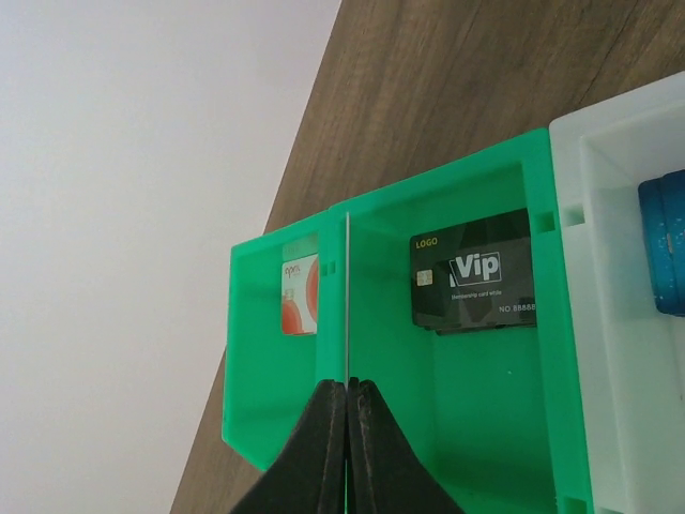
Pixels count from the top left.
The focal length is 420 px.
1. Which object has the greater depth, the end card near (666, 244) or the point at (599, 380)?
the end card near (666, 244)
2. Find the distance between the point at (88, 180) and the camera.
0.335 metres
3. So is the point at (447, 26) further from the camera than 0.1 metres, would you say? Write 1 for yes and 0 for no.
1
